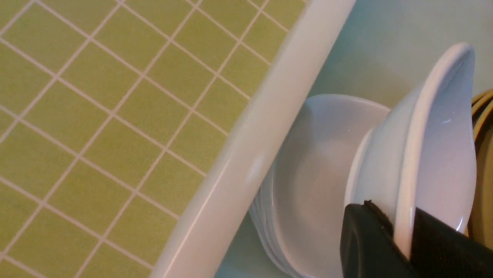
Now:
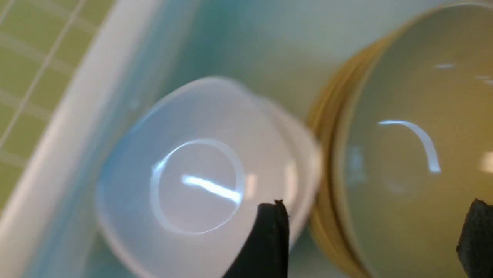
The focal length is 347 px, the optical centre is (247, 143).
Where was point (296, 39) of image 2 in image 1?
[399, 65]
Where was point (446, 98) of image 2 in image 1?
out of view
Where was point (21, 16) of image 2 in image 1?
out of view
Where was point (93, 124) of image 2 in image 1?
[297, 96]
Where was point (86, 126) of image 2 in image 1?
[292, 97]
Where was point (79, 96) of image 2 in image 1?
[289, 63]
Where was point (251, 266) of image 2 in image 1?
on the gripper
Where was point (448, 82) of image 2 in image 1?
out of view
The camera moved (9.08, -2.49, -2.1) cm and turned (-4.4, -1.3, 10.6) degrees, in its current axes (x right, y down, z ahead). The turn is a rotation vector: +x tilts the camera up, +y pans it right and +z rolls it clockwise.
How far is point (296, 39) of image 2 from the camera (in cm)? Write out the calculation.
In image 1: (399, 65)
Lens distortion: small
Corrected for the turn = (399, 65) rotated by (4.4, 1.3, -10.6) degrees = (392, 7)
Disparity in x = 392 - 296 = 96 px
Pixels from centre = 392 - 247 = 145 px
Depth = (focal length × move right - pixels from centre × move ahead) / disparity = (347 × 9.08 - 145 × (-2.1)) / 96 = (3150.76 - (-304.5)) / 96 = 3455.26 / 96 = 36.0 cm
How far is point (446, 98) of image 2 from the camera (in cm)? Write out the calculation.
In image 1: out of view, so can't triangulate
Depth by eye ≈ 30.4 cm
